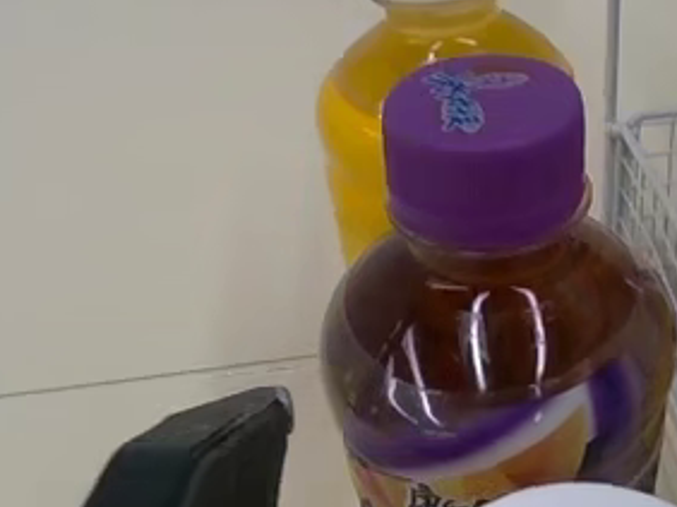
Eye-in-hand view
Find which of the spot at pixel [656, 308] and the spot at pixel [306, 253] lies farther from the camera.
The spot at pixel [306, 253], I'd say.

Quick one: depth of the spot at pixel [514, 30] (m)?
I'd say 0.212 metres.

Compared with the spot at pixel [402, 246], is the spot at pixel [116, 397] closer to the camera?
Nope.

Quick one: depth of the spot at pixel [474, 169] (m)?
Maybe 0.128 metres.

